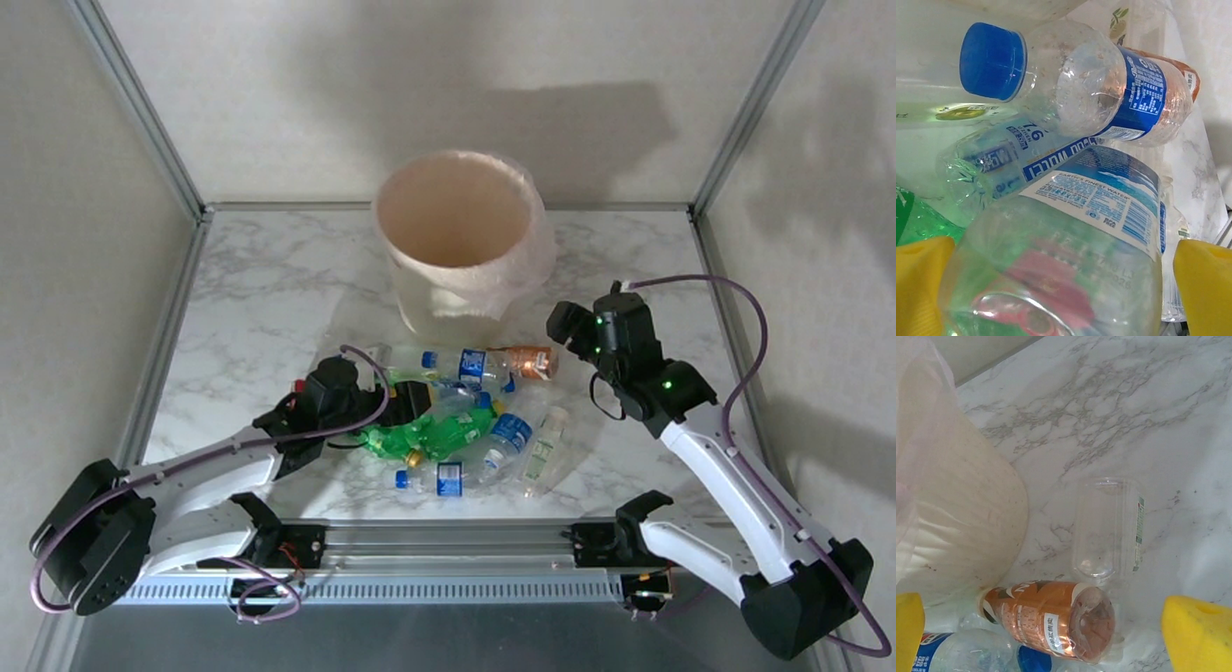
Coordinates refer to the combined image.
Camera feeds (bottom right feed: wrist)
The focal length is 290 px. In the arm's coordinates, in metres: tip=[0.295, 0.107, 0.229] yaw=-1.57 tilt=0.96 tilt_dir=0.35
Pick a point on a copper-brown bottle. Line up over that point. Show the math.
Copper-brown bottle: at (1052, 621)
Going straight down, the gripper lands at: (1144, 628)
Offset right in the picture ≈ -0.047 m
Offset up in the picture ≈ 0.002 m
Picture right, in the arm's axes = (cos(yaw), sin(yaw)) = (cos(-1.57), sin(-1.57)) = (0.001, -1.000)
Picture up, in the arm's axes = (-sin(yaw), cos(yaw)) = (1.000, 0.001)
Move = offset right * picture right + offset up * picture up = -0.047 * (0.001, -1.000) + 0.002 * (1.000, 0.001) = (0.002, 0.047) m
New position = tip + move = (0.295, 0.107) + (0.002, 0.047) = (0.297, 0.154) m
Distance to move = sqrt(0.002^2 + 0.047^2) = 0.047 m
Lined up before the move (within 0.02 m)? 0.047 >= 0.02, so no
